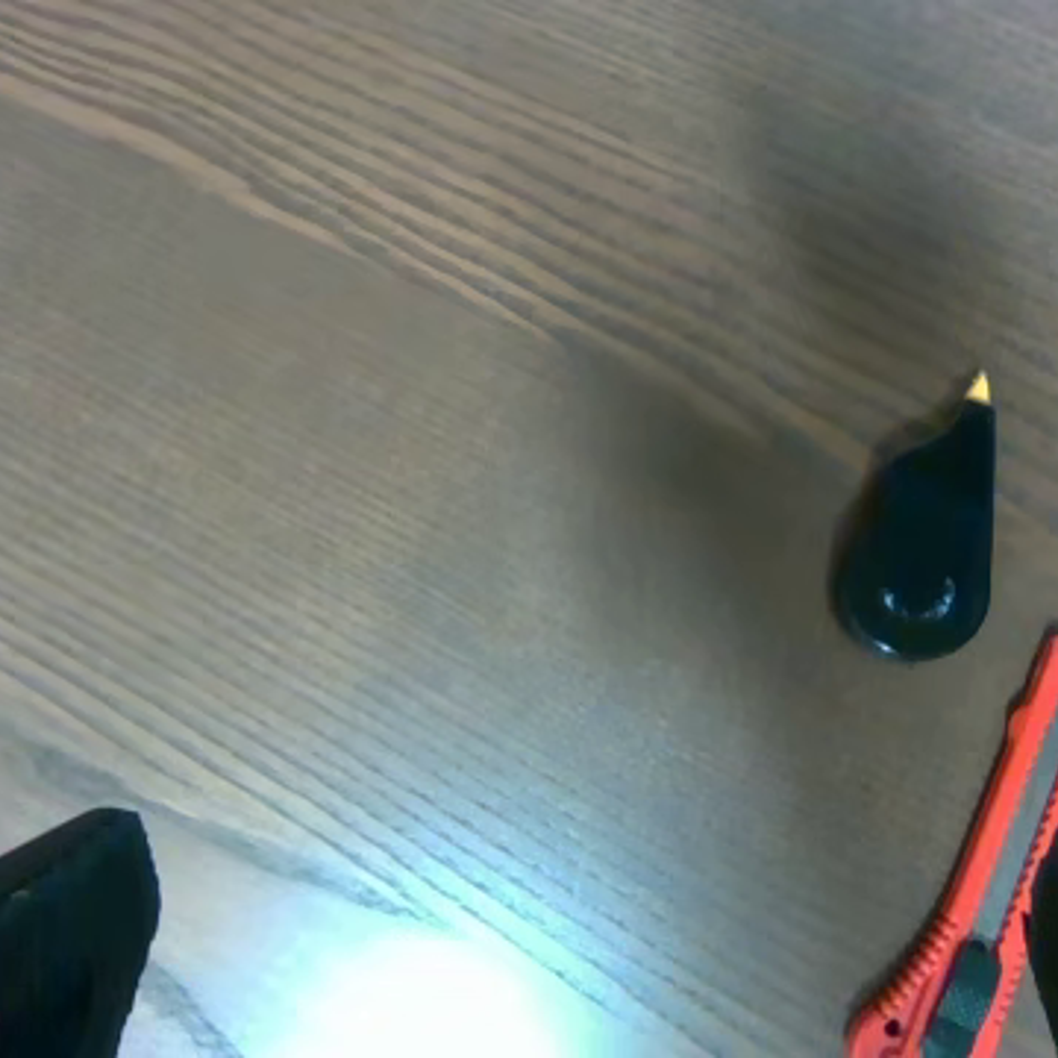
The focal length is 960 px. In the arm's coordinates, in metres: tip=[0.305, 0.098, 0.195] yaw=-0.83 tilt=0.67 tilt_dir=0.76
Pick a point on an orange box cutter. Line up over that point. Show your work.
Orange box cutter: at (936, 1015)
Where the gripper would land: (590, 782)
Offset right in the image ≈ 0.099 m
Offset up in the image ≈ -0.065 m
Image right, in the arm's axes = (cos(yaw), sin(yaw)) = (cos(-0.83), sin(-0.83)) = (0.675, -0.738)
Image up, in the arm's axes = (-sin(yaw), cos(yaw)) = (0.738, 0.675)
Move = offset right × image right + offset up × image up = 0.099 × (0.675, -0.738) + (-0.065) × (0.738, 0.675) = (0.019, -0.117) m
Goal = tip + move = (0.305, 0.098) + (0.019, -0.117) = (0.324, -0.019) m
Length of the move = √(0.019² + (-0.117)²) = 0.119 m
Lined up before moving (within 0.02 m)? 0.119 ≥ 0.02, so no
